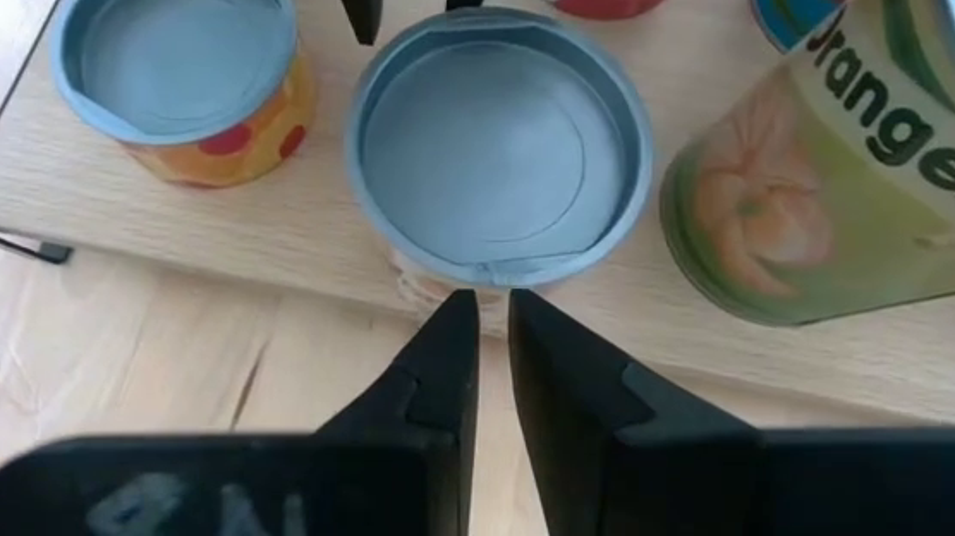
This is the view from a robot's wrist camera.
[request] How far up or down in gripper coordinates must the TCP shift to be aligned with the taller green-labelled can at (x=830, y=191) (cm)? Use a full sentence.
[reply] The up/down offset of the taller green-labelled can at (x=830, y=191) from the tool axis, in the gripper frame, is 2.4 centimeters up.
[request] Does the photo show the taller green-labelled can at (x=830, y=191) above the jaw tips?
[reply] Yes.
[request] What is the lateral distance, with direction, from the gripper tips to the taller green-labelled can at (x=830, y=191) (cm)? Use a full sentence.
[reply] I need to move sideways to line up with the taller green-labelled can at (x=830, y=191), and the move is 6.5 centimeters to the right.
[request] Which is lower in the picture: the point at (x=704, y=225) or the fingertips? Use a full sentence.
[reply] In the picture, the fingertips appear lower than the point at (x=704, y=225).
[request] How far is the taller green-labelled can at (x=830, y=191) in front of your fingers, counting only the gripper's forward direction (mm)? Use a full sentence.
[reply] Along the gripper's pointing direction, the taller green-labelled can at (x=830, y=191) lies ahead of the fingertips by 8 millimeters.
